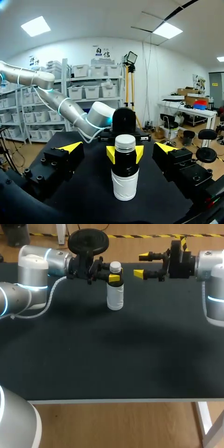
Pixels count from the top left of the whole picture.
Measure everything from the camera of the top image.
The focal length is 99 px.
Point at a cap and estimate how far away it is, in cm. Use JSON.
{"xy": [125, 141], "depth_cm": 17.7}
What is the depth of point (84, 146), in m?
0.534
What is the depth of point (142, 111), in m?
2.527
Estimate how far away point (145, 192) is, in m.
0.218
